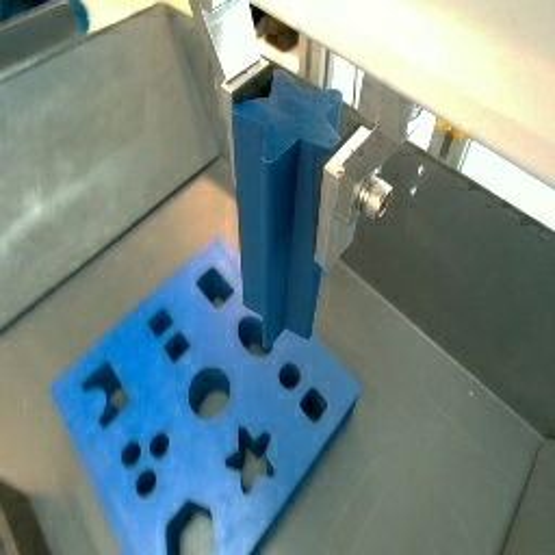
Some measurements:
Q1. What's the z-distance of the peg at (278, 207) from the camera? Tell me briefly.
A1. Roughly 12.3 centimetres from the viewpoint.

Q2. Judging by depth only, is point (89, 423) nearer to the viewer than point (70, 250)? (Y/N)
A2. Y

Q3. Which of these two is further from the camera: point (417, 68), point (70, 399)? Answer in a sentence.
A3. That's point (70, 399).

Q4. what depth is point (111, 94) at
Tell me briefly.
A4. Somewhere near 50.6 centimetres.

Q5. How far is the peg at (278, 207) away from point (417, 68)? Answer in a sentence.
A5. My estimate is 5.9 centimetres.

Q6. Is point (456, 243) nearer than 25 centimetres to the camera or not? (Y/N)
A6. N

